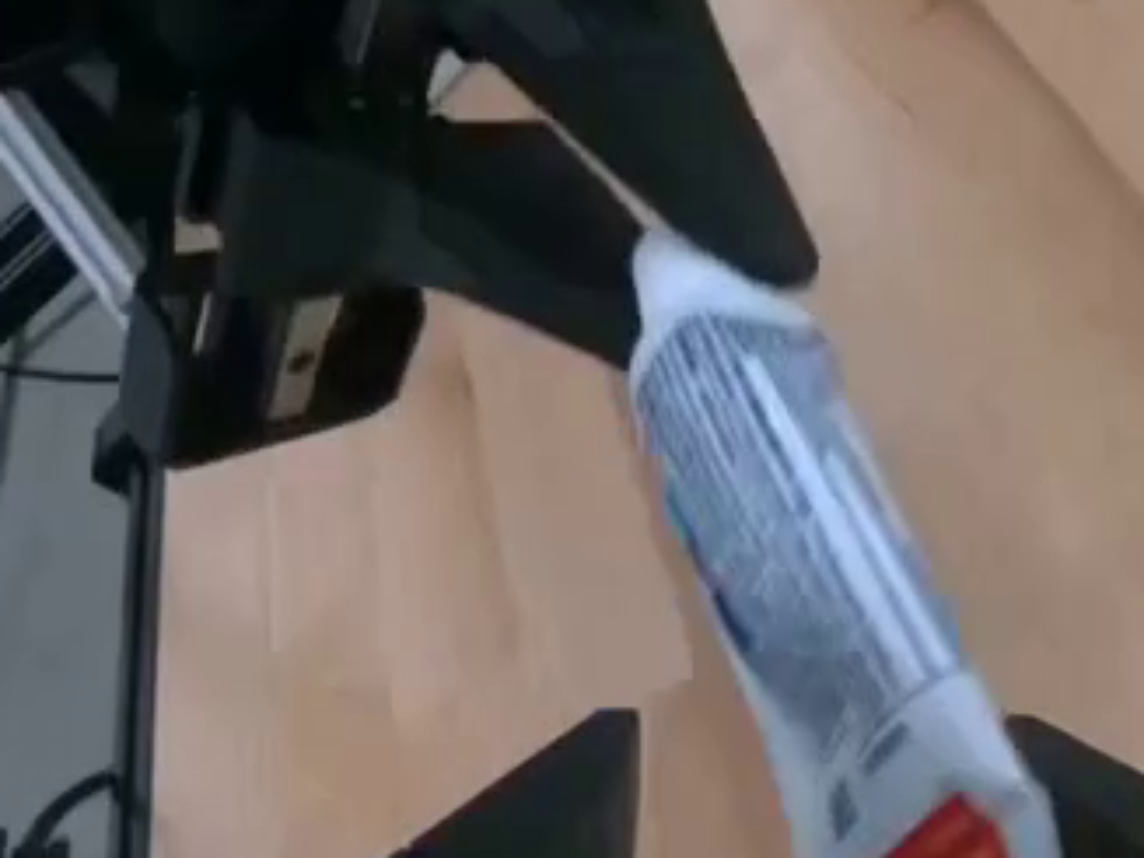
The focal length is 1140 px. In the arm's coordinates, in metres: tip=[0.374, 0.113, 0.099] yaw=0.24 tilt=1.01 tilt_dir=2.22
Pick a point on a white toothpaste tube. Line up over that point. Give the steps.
White toothpaste tube: pixel (918, 810)
Spot straight below the gripper: (836, 756)
Gap right in the picture ≈ 0.010 m
Gap up in the picture ≈ -0.010 m
Picture right, in the arm's axes = (cos(yaw), sin(yaw)) = (cos(0.24), sin(0.24)) = (0.971, 0.238)
Picture up, in the arm's axes = (-sin(yaw), cos(yaw)) = (-0.238, 0.971)
Move = gap right · picture right + gap up · picture up = 0.010 · (0.971, 0.238) + (-0.010) · (-0.238, 0.971) = (0.012, -0.007) m
Goal = tip + move = (0.374, 0.113) + (0.012, -0.007) = (0.386, 0.106) m
Length of the move = √(0.012² + (-0.007)²) = 0.014 m
Lined up before moving (within 0.02 m)? 0.014 < 0.02, so yes
